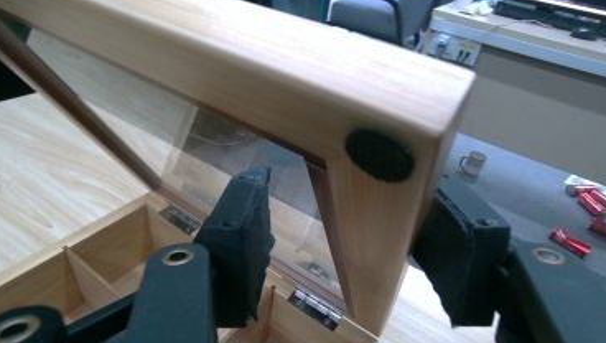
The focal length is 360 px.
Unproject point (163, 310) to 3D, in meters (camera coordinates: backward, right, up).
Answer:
(-0.055, -0.021, -0.021)

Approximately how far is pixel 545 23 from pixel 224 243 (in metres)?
1.64

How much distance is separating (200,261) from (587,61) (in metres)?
1.43

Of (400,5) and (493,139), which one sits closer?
(493,139)

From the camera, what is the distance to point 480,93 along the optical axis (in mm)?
1335

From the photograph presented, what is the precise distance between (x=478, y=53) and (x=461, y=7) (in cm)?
20.8

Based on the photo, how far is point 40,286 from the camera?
0.26m

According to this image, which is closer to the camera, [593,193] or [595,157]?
[595,157]

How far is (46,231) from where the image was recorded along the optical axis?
0.37 metres

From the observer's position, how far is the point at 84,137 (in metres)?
0.51

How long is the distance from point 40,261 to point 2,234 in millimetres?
156

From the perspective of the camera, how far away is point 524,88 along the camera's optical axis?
1252mm

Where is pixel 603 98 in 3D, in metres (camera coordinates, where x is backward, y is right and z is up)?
(-1.147, 0.992, 0.242)

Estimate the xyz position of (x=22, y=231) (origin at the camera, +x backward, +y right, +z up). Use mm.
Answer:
(-363, -281, -60)

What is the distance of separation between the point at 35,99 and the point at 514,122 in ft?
4.69

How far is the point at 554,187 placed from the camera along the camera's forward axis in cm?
182.4

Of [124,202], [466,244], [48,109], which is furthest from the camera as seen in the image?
[48,109]

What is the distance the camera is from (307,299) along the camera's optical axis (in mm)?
251

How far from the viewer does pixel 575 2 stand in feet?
4.36

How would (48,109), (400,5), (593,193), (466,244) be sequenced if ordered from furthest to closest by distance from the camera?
(400,5)
(593,193)
(48,109)
(466,244)

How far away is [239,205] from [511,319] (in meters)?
0.06

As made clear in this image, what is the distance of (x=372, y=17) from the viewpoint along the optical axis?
112.55 inches

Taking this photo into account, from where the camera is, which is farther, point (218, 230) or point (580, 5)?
point (580, 5)
